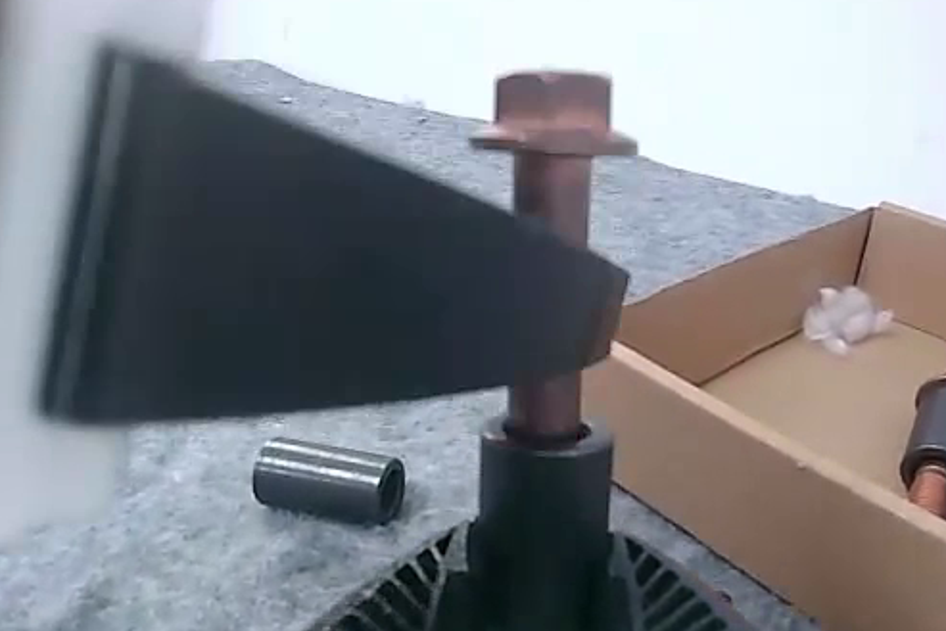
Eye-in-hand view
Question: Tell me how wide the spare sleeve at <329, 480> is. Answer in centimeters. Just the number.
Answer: 1.7

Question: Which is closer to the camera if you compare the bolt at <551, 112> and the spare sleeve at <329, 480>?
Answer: bolt

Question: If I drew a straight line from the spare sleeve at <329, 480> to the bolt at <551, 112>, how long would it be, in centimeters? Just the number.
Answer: 13.5

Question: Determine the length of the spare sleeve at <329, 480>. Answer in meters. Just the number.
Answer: 0.036

